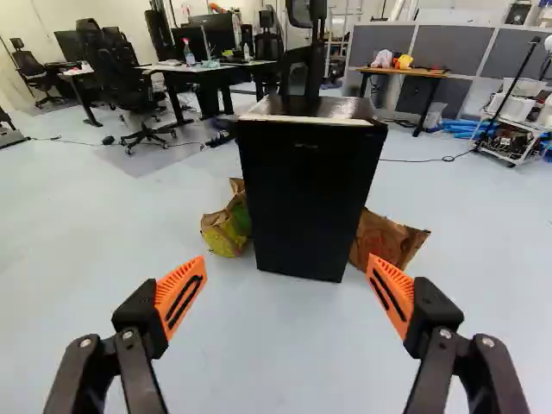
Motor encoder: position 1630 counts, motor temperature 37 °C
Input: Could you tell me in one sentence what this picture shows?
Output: A robot's two grippers with orange fingers reach towards a small black fridge standing on the floor of an office-like workspace, with crumpled brown bags behind it.
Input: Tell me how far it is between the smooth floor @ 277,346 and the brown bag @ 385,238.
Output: ~0.71 metres
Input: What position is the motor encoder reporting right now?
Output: The motor encoder reports a position of 1630 counts.
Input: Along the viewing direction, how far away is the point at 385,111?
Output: The depth is 3.20 metres.
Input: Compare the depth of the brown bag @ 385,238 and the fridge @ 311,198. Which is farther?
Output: Farther: the brown bag
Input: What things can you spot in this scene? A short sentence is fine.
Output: I can see a mini fridge, brown paper bags, office chairs, desks, monitors, grey partitions, a cart and two grippers.
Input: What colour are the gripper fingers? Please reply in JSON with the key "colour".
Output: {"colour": "orange"}
